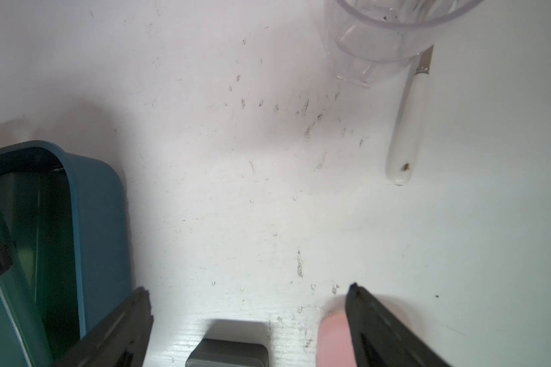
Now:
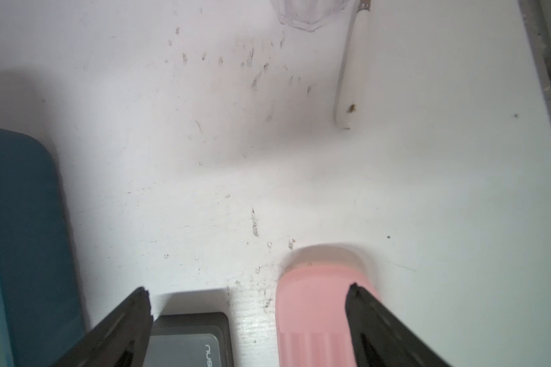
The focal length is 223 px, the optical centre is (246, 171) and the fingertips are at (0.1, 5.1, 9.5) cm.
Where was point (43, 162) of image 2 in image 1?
[114, 186]
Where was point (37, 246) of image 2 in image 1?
[107, 264]
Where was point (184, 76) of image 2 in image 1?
[241, 119]
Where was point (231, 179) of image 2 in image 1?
[280, 219]
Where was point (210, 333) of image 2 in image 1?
[254, 366]
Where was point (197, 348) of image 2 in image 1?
out of view
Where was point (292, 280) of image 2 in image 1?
[334, 325]
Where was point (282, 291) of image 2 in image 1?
[323, 334]
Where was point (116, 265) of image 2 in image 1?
[167, 285]
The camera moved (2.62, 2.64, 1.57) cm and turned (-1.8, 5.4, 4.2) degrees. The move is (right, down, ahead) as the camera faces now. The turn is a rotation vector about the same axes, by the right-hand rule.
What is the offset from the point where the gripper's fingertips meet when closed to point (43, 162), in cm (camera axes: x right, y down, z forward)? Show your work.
In image 1: (114, 186)
Lens distortion: small
Without the rotation = (114, 186) rotated by (1.8, -5.4, -4.2) degrees = (86, 191)
Shift in x = 86 − 43 = 43 px
Pixels from centre = 86 − 246 = -160 px
Depth = (focal length × move right − pixels from centre × move ahead) ÷ shift = (223 × 2.62 − (-160) × 1.57) ÷ 43 = (584.26 − (-251.2)) ÷ 43 = 835.46 ÷ 43 = 19.4 cm
Right of the camera ≈ -17.8 cm
Down from the camera ≈ -0.7 cm
Offset = (right, down, depth) − fingertips = (-17.8, -0.7, 19.4) − (0.1, 5.1, 9.5) = (-17.9, -5.8, 9.9) cm
Is that point where the fingertips would close? no
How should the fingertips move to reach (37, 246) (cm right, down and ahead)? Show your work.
In image 1: (107, 264)
Lens distortion: small
Without the rotation = (107, 264) rotated by (1.8, -5.4, -4.2) degrees = (86, 273)
Shift in x = 86 − 37 = 49 px
Pixels from centre = 86 − 246 = -160 px
Depth = (focal length × move right − pixels from centre × move ahead) ÷ shift = (223 × 2.62 − (-160) × 1.57) ÷ 49 = (584.26 − (-251.2)) ÷ 49 = 835.46 ÷ 49 = 17.1 cm
Right of the camera ≈ -16.1 cm
Down from the camera ≈ 5.3 cm
Offset = (right, down, depth) − fingertips = (-16.1, 5.3, 17.1) − (0.1, 5.1, 9.5) = (-16.2, 0.2, 7.6) cm
Is that point where the fingertips would close? no
